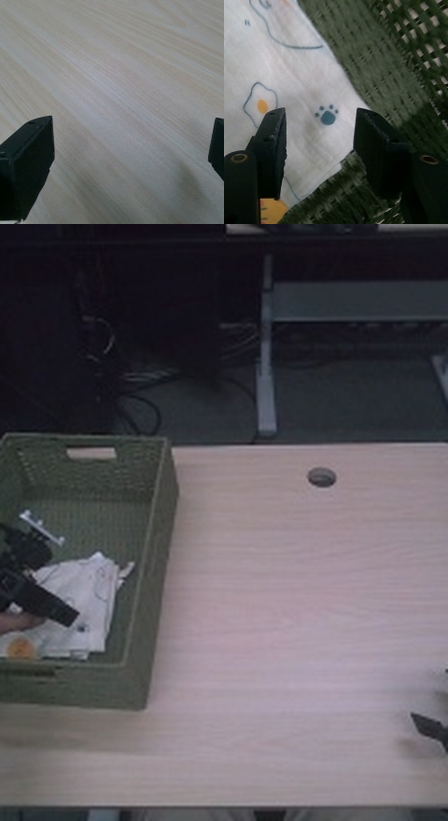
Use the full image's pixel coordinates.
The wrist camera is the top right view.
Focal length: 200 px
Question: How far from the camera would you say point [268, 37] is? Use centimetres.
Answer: 13.9 centimetres

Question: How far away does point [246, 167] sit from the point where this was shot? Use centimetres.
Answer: 6.1 centimetres

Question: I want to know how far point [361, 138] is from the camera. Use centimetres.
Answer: 9.8 centimetres

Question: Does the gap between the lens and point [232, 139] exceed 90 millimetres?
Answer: yes

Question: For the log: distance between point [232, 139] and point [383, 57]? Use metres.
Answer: 0.141 metres

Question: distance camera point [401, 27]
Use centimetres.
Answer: 17.2 centimetres

